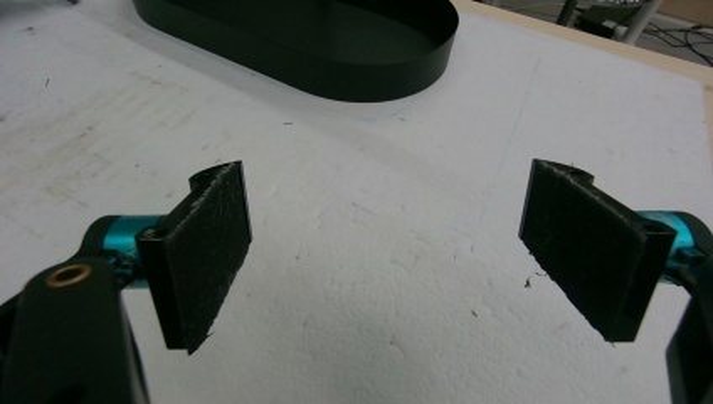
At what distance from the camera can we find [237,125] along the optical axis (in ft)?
0.76

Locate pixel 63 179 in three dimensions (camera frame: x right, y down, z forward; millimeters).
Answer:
(-159, -12, 197)

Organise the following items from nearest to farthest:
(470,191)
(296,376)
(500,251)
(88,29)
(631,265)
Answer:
(631,265), (296,376), (500,251), (470,191), (88,29)

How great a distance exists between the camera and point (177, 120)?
0.759 feet

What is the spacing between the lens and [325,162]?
0.22m

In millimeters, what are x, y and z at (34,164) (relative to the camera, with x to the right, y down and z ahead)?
(-179, -21, 202)

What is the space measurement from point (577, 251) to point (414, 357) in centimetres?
8.6

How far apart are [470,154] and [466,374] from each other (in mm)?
131

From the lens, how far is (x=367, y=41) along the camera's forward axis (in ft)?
1.00

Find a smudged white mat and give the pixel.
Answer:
[377, 253]

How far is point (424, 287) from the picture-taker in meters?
0.17

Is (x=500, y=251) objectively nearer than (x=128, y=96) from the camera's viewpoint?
Yes

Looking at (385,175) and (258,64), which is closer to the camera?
(385,175)

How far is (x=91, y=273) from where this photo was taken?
0.208 ft

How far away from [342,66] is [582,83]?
195mm

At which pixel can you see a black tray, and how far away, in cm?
(337, 42), 30.2 cm

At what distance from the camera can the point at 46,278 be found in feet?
0.20

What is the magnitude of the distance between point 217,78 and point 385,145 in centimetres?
13.4

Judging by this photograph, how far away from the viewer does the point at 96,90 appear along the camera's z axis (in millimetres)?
246
